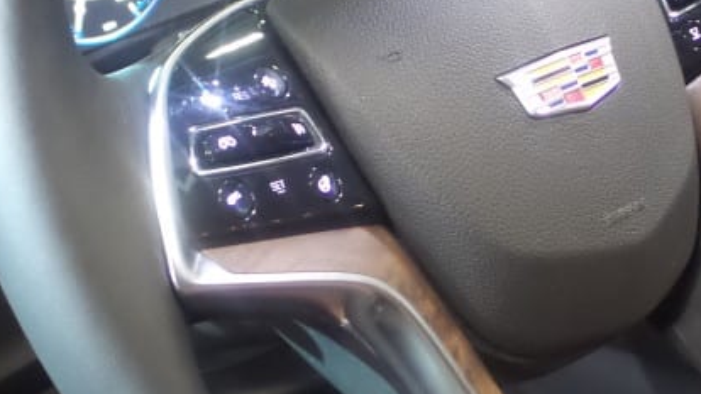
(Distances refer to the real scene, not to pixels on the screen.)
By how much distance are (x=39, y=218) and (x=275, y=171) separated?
0.55 ft

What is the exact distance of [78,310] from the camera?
0.58m

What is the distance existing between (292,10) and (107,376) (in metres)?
0.29

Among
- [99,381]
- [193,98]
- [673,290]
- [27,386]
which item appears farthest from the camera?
[27,386]

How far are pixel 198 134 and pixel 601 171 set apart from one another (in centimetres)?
26

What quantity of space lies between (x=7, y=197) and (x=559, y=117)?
0.35m

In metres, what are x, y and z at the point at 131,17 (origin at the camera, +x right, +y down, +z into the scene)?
(-0.18, -0.15, 1.07)

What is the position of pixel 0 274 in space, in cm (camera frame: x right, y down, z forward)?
(-16, 3, 59)

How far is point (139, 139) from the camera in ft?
2.21

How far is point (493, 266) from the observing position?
2.50 ft

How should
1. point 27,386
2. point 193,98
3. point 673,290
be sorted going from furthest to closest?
1. point 27,386
2. point 673,290
3. point 193,98

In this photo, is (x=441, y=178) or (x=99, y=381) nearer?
(x=99, y=381)

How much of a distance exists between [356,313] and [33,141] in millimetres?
214

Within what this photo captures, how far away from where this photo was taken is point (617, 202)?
788mm

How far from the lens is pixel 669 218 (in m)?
0.81

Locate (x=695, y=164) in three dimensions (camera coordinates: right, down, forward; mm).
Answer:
(233, -21, 832)

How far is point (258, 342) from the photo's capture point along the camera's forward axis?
1007 mm

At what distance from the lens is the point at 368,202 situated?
0.75 metres

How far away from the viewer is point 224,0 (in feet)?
3.78

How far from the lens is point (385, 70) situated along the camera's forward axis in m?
0.77

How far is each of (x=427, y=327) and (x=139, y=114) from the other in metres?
0.20

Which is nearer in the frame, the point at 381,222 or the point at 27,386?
the point at 381,222
